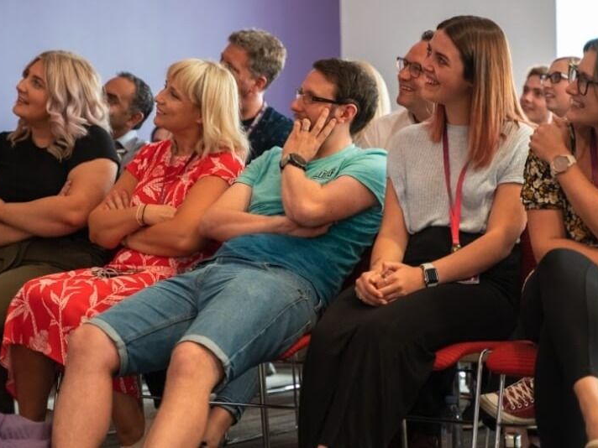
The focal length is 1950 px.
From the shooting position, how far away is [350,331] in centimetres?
501

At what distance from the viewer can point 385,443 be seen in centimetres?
482

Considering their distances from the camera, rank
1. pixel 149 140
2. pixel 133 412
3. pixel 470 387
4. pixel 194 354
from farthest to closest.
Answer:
1. pixel 149 140
2. pixel 470 387
3. pixel 133 412
4. pixel 194 354

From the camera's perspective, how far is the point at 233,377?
5.11 meters

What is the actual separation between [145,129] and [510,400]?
549cm

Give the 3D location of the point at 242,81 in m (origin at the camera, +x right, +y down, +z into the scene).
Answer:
(-0.24, -0.60, 8.29)

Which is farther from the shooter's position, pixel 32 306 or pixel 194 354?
pixel 32 306

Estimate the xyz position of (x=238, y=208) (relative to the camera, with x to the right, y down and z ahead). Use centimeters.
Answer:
(-19, -5, 603)

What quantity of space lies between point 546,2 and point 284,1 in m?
1.71

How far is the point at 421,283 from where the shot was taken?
523 centimetres

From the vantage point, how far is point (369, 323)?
4.97 meters

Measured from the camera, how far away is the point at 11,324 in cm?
604

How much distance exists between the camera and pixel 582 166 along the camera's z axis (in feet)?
16.9

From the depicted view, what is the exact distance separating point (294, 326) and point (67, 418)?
76 centimetres

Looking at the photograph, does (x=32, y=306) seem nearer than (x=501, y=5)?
Yes

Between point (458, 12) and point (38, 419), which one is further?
point (458, 12)

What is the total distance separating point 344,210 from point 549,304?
132 centimetres

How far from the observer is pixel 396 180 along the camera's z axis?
18.4 ft

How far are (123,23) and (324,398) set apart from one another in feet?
17.7

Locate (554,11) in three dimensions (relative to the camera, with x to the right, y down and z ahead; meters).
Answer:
(1.36, -1.14, 10.42)

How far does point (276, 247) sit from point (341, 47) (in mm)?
6218

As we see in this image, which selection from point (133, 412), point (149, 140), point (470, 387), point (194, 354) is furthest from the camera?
point (149, 140)

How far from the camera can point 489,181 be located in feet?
17.7
